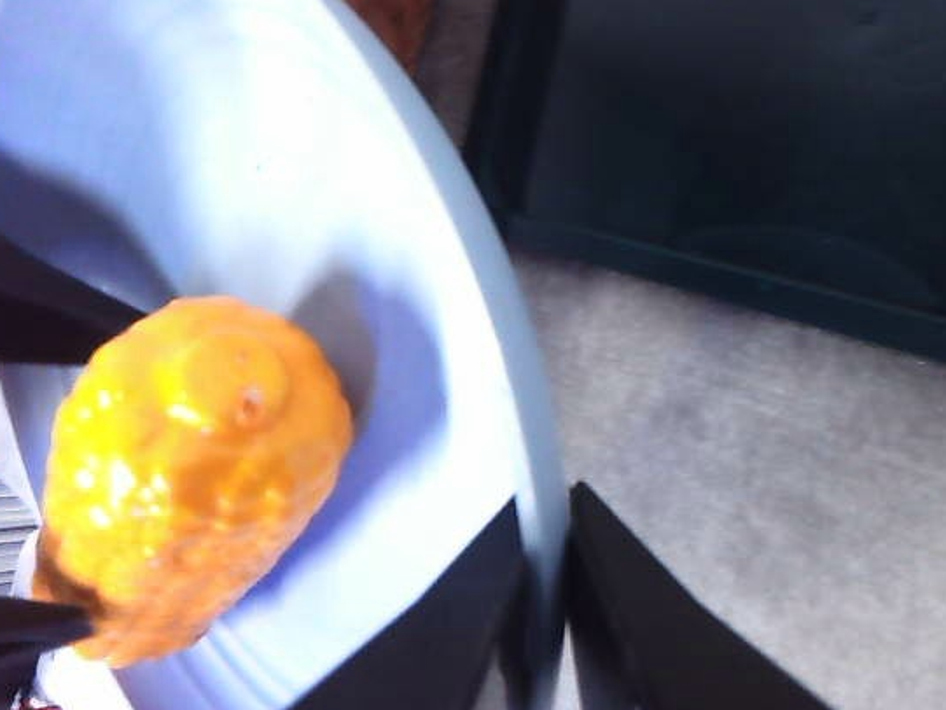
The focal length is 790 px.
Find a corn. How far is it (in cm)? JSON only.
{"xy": [189, 460], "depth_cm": 12.0}
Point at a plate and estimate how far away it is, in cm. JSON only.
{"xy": [207, 130], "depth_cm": 15.5}
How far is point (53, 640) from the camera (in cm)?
15.0
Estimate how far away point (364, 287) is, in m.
0.139
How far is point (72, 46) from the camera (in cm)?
15.8
